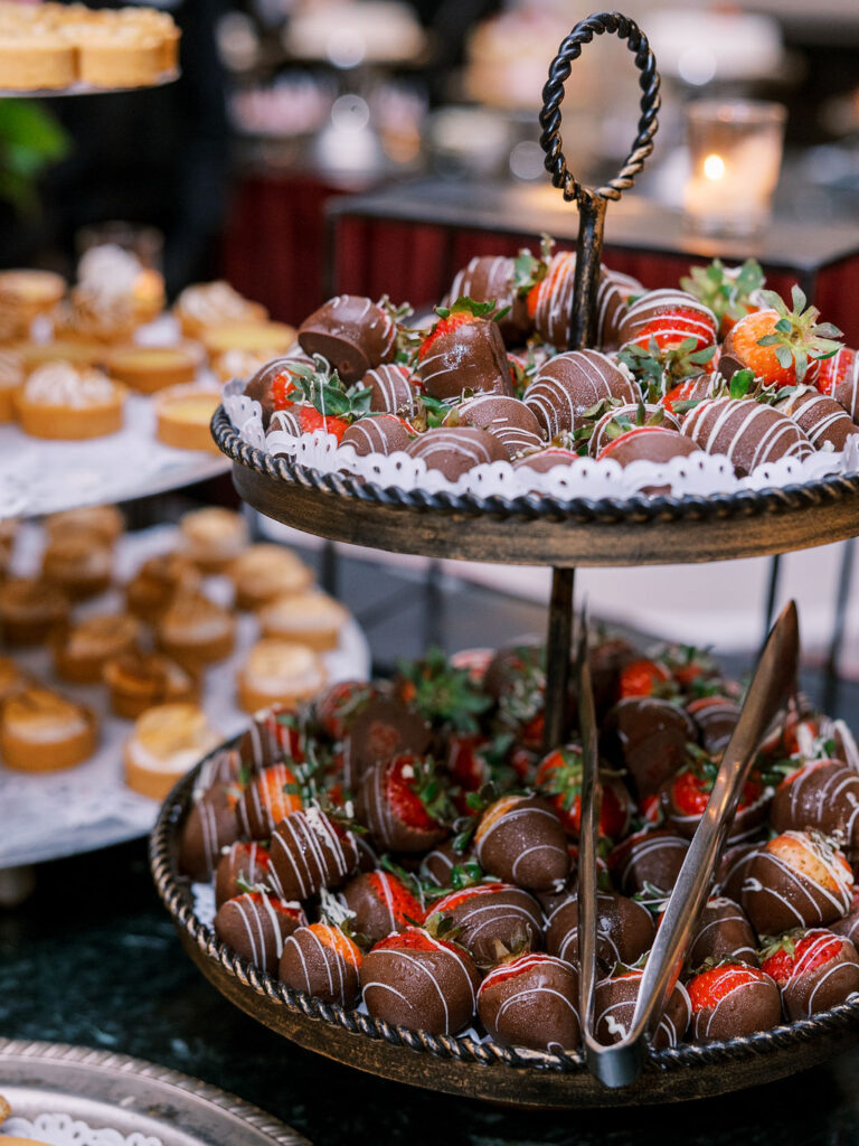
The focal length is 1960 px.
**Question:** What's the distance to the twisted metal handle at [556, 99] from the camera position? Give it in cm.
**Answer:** approximately 63.9 cm

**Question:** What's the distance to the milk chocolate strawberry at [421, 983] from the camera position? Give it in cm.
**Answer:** approximately 65.9 cm

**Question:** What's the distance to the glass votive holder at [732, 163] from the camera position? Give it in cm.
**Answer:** approximately 96.8 cm

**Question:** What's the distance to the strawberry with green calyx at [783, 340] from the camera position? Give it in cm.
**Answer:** approximately 68.2 cm

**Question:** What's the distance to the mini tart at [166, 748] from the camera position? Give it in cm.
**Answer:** approximately 90.7 cm

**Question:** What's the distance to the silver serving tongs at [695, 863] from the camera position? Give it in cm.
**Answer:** approximately 64.7 cm

